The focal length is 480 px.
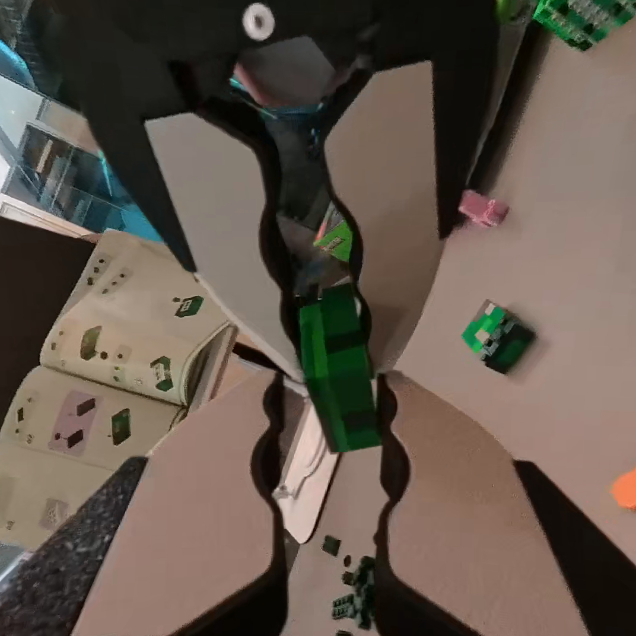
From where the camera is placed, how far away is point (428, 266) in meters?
0.138

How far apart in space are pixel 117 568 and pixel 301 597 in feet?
1.534

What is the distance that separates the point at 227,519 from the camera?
0.076 metres

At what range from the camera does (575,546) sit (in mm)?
70

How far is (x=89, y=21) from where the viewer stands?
0.119 metres

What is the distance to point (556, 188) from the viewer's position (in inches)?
14.13

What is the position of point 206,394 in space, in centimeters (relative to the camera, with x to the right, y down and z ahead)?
(-12.5, 9.1, 53.2)

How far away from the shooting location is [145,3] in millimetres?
113

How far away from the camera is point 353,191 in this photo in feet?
0.425

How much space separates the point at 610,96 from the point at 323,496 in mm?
422

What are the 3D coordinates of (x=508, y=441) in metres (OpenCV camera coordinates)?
(0.118, 0.078, 0.283)

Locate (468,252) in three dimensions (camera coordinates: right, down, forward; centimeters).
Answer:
(13.5, -5.2, 44.2)

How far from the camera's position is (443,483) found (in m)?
0.083

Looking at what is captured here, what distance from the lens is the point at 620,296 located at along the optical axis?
25.8cm
